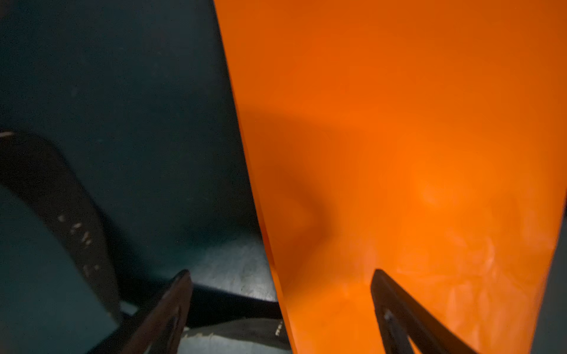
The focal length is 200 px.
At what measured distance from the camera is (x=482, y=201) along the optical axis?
0.408 ft

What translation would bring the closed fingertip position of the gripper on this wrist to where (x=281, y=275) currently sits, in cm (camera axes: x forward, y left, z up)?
(2.6, -0.1, -0.8)

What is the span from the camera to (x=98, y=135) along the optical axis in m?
0.122

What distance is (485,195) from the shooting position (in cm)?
12.4

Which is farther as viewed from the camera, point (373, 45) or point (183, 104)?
point (183, 104)

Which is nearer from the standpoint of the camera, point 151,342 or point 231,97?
point 151,342

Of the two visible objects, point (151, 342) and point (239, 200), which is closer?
point (151, 342)

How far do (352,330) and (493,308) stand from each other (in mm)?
97

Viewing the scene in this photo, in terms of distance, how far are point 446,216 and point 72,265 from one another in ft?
0.749

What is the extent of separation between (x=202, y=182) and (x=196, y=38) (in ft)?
0.302

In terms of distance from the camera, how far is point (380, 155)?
11.8 centimetres

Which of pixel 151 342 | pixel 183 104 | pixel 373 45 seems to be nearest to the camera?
pixel 151 342

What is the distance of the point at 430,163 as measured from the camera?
0.121 metres

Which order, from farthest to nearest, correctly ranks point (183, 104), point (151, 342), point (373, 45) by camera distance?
1. point (183, 104)
2. point (373, 45)
3. point (151, 342)

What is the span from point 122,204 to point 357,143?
0.147 meters

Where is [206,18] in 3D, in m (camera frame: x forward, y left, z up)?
(0.138, 0.051, 0.099)

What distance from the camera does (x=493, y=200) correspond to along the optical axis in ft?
0.408

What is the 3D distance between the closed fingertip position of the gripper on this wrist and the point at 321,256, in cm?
3.7

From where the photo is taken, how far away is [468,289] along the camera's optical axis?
0.130m

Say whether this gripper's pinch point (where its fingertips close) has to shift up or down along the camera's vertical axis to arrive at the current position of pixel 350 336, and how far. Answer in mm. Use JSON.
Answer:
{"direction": "down", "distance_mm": 44}

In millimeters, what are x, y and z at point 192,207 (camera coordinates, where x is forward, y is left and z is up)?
(133, 58, -23)

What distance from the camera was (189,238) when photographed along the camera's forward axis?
0.131 metres

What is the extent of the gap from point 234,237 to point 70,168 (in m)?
0.105

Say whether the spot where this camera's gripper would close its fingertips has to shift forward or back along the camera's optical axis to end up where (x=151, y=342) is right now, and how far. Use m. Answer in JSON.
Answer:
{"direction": "back", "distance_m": 0.025}

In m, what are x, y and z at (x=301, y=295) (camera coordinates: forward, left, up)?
(0.121, -0.013, -0.071)

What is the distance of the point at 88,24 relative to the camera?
0.122 meters

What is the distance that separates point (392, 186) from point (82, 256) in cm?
18.9
